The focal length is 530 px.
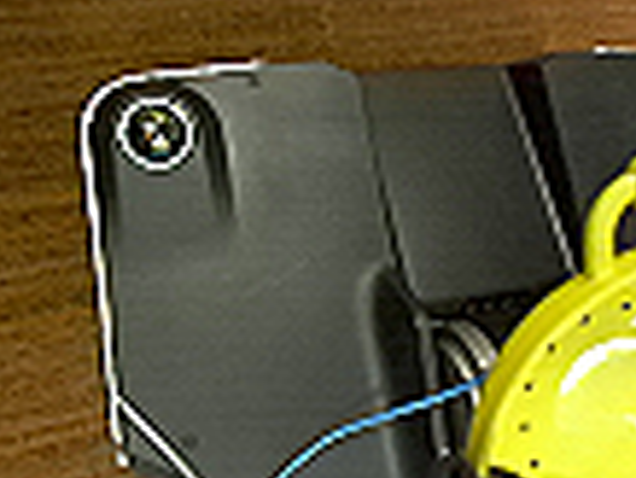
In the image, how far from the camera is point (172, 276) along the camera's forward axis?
416 millimetres

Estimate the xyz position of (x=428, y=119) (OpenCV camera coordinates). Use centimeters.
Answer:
(11.1, -12.0, 52.3)

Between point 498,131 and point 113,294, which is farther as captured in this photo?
point 498,131

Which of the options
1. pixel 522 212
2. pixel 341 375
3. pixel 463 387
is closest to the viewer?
pixel 463 387

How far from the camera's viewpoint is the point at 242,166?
0.441 m

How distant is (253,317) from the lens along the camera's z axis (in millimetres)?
415

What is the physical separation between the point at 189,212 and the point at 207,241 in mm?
27

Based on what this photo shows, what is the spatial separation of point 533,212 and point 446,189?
0.092 metres

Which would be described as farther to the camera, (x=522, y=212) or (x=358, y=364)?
(x=522, y=212)

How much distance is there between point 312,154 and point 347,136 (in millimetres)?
35

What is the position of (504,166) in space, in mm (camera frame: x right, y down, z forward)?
(187, -73, 515)

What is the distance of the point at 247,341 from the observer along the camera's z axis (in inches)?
16.15

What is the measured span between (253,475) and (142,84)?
311 mm

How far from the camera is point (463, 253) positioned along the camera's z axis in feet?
1.582

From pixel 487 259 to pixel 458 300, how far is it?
0.051 metres

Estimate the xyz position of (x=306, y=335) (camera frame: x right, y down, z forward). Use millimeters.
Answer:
(-8, 75, 415)

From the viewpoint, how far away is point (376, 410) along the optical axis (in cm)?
40.3

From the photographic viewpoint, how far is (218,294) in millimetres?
417

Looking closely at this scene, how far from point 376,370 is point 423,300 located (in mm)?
86

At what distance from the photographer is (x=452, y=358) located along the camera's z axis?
0.355m

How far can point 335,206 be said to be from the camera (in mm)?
444

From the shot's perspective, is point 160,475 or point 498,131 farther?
point 498,131

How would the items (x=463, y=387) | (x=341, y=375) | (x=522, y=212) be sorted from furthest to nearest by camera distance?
(x=522, y=212) → (x=341, y=375) → (x=463, y=387)
